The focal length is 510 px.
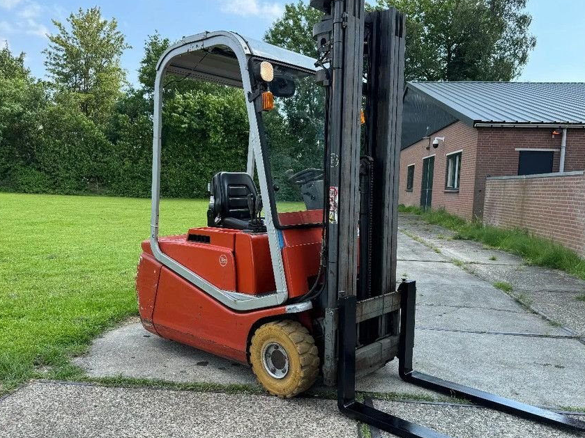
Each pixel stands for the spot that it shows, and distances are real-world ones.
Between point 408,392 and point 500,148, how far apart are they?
44.0 ft

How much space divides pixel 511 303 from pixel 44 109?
39.8 m

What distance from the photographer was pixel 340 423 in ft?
10.2

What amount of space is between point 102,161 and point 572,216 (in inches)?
1234

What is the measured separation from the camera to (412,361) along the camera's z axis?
4.06 meters

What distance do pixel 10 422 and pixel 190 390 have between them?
112cm

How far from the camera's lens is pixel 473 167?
15.7 metres

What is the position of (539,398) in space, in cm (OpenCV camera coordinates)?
(178, 130, 364)

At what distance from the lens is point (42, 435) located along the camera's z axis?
112 inches

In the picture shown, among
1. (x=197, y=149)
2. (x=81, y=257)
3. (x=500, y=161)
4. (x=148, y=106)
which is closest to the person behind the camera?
(x=81, y=257)

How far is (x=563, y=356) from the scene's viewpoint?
4.57m

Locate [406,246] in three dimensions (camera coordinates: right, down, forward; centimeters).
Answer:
(270, 65, 1205)

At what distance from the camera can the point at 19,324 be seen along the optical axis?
4832 mm

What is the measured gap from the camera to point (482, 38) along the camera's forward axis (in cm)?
4287

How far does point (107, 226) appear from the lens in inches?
577

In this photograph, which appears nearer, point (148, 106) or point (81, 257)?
point (81, 257)

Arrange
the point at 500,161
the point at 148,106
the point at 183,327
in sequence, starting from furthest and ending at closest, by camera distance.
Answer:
1. the point at 148,106
2. the point at 500,161
3. the point at 183,327

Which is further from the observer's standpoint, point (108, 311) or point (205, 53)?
point (108, 311)

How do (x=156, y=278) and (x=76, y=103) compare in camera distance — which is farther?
(x=76, y=103)

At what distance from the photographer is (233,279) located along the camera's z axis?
142 inches

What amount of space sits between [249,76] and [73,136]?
3760 centimetres

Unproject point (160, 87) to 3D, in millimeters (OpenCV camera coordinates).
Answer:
(-1072, -1064, 4099)

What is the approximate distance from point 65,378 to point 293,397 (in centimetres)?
172
